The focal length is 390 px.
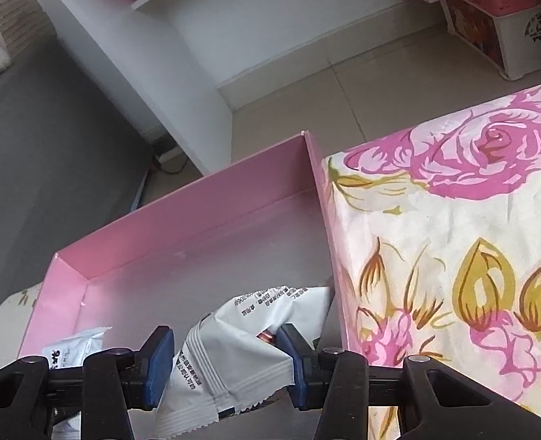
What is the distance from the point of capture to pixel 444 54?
878 mm

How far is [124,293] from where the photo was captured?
1.010 ft

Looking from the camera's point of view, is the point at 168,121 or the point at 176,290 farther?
the point at 168,121

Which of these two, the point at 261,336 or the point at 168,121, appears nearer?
the point at 261,336

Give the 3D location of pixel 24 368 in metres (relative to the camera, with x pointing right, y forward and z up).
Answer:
(-0.057, 0.074, -0.035)

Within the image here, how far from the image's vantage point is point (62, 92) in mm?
819

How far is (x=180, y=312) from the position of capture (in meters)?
0.263

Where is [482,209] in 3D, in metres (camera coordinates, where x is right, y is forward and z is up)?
(0.123, 0.205, 0.007)

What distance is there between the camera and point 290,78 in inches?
43.29

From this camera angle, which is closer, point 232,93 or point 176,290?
point 176,290

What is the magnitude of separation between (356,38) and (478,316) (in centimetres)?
103.0

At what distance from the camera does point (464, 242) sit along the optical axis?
0.650 ft

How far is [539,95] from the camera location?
23.6 centimetres

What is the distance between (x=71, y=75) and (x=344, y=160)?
87.5 centimetres

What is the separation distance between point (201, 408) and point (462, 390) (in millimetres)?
81

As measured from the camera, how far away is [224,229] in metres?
0.295

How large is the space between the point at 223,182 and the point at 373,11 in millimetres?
957

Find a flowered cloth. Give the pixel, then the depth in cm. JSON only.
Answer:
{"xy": [488, 218], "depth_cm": 20.0}
